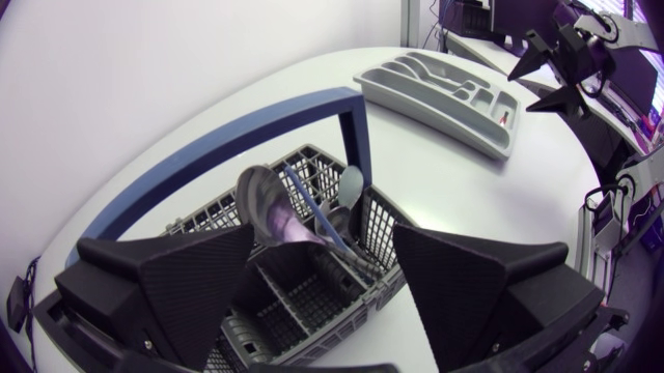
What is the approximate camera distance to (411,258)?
8.6cm

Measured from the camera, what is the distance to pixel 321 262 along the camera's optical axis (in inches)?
7.31

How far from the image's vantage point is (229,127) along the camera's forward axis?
0.325ft

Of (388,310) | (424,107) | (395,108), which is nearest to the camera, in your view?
(388,310)

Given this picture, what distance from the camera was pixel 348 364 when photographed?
180 millimetres

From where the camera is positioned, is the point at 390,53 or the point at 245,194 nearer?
the point at 245,194

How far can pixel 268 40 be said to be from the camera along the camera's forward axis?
0.644 meters

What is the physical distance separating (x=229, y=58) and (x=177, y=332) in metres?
0.690

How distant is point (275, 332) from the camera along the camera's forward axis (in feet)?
0.667

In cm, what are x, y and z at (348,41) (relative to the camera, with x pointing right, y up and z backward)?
(10.8, 53.3, -88.1)

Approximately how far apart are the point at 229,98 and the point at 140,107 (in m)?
0.258

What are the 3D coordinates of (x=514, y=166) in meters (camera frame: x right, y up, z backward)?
(0.359, 0.005, -0.332)

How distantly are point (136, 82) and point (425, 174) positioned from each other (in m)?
0.664

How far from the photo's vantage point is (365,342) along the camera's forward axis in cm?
19.6

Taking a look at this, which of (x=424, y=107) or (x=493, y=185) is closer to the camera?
(x=493, y=185)

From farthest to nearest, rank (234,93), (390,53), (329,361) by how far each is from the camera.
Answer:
(390,53) → (234,93) → (329,361)

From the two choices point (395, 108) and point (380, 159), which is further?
point (395, 108)

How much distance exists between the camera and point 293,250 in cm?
19.4

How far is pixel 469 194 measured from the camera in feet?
1.015

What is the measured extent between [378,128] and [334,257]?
32.4cm

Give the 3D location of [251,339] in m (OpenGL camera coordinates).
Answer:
(-0.054, -0.130, -0.139)

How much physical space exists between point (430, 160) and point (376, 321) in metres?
0.269

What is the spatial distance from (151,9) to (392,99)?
0.609 metres
